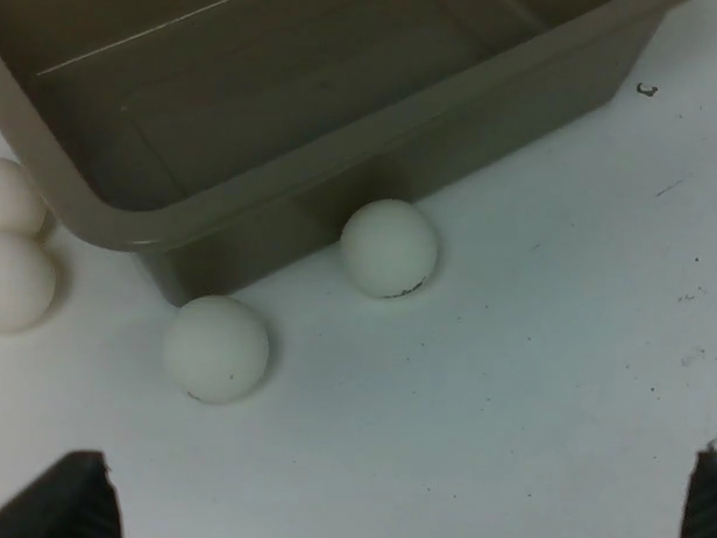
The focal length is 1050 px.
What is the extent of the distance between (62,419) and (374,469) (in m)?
0.13

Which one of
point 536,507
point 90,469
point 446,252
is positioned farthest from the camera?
point 446,252

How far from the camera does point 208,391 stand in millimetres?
419

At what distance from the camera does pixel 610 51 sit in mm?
472

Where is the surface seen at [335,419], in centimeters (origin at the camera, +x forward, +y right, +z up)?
(41.9, -0.9, -6.0)

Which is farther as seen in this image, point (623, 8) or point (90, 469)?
point (623, 8)

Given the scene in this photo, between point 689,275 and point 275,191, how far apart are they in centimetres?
20.7

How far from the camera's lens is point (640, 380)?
0.43 meters

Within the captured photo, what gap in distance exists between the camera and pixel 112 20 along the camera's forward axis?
525 mm

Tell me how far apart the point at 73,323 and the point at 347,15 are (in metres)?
0.23

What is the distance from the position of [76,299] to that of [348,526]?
0.17 m

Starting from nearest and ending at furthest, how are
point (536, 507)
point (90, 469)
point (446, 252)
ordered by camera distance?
point (90, 469) < point (536, 507) < point (446, 252)

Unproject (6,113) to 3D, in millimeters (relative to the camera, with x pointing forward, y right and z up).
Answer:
(368, -122, 54)

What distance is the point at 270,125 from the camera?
0.52 m

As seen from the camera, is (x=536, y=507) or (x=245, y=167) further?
(x=245, y=167)

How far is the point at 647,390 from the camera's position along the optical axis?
0.43 meters

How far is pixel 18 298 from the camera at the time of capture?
1.438 ft

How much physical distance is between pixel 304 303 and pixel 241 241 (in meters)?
0.06

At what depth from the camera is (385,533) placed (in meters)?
0.39

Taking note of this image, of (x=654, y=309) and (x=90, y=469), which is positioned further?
(x=654, y=309)

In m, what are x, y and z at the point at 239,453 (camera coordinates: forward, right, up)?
(0.423, -0.048, -0.074)

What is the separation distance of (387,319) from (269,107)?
14.0 cm

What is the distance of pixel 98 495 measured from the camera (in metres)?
0.11
